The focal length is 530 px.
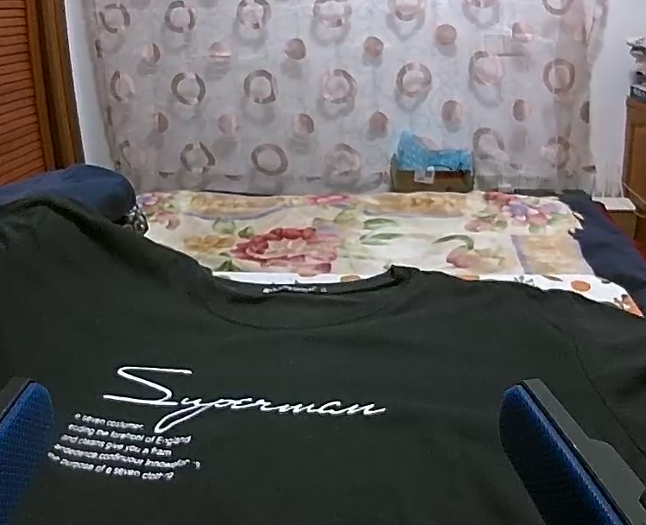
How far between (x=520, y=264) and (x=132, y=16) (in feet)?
6.757

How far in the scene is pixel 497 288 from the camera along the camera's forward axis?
0.511 metres

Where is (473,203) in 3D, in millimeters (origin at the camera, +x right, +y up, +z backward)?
(437, 166, -1540)

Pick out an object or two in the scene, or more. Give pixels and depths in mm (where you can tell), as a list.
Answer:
- collar [324, 287]
- floral bedspread [367, 240]: 1331 mm

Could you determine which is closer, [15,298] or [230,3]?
[15,298]

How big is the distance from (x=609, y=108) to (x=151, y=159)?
2.114 m

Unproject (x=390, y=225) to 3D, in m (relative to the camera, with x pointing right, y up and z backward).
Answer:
(0.177, 0.094, -1.420)

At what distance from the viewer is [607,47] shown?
1.998 metres

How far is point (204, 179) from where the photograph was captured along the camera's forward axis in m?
2.478

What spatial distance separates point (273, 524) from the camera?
0.269m

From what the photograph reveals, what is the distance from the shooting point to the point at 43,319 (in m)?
0.410

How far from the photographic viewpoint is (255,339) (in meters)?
0.457

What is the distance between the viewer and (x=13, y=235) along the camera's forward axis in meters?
0.449

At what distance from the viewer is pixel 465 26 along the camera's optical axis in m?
2.059

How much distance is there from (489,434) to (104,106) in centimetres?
256.0

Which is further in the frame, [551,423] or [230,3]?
[230,3]

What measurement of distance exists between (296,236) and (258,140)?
1127mm

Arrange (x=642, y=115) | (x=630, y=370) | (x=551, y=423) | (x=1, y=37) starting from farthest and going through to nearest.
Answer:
(x=642, y=115), (x=1, y=37), (x=630, y=370), (x=551, y=423)
